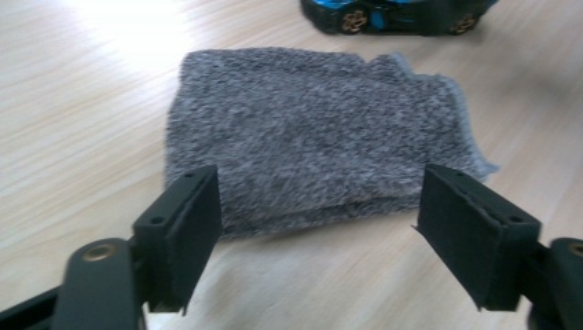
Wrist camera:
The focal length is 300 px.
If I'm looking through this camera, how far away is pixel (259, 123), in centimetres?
11.9 cm

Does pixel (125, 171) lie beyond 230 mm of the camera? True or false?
false

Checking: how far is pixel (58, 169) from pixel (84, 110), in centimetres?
3.8 cm

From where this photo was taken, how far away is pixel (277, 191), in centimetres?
10.4 cm

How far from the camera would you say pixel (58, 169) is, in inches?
5.6 in

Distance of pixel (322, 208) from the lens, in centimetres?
12.0 cm

